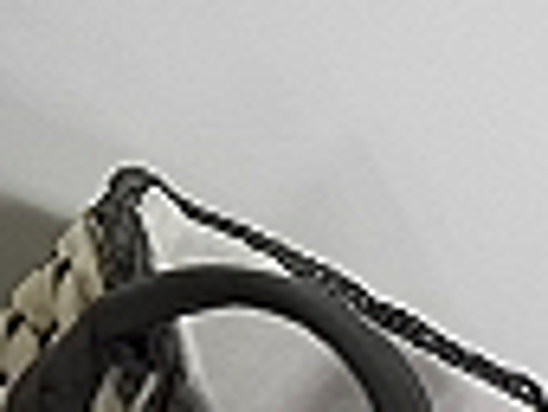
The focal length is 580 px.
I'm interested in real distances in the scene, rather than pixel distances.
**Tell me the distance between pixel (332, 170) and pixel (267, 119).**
Approx. 6.0 centimeters

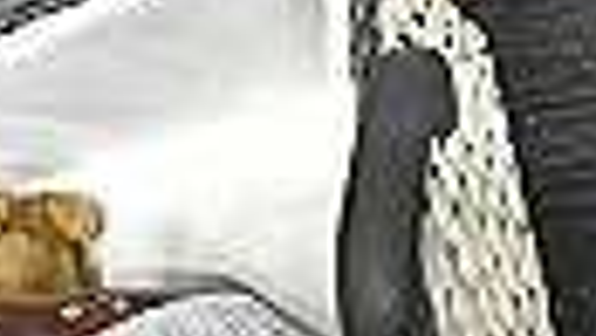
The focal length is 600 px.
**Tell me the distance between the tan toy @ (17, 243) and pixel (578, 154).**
Approx. 33.6 centimeters

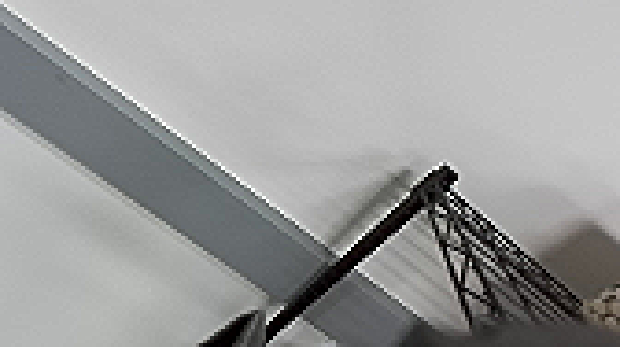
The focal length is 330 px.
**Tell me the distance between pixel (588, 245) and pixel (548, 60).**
Approx. 30.9 centimeters

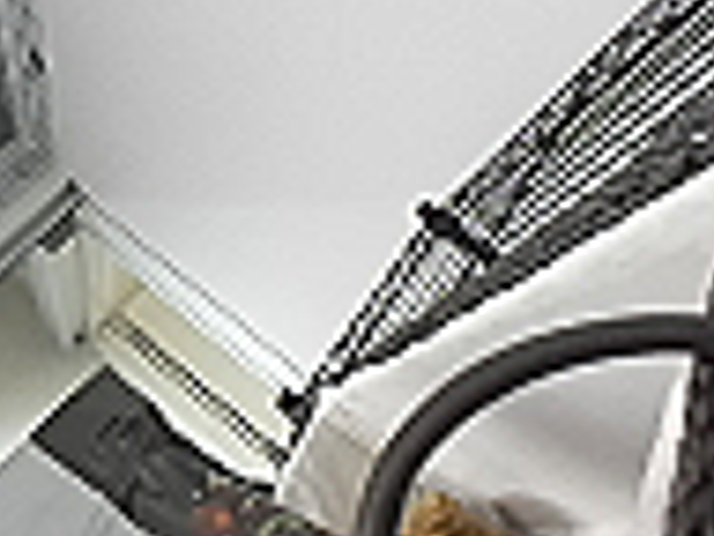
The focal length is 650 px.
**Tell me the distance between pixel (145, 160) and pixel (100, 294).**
Approx. 124.1 centimeters

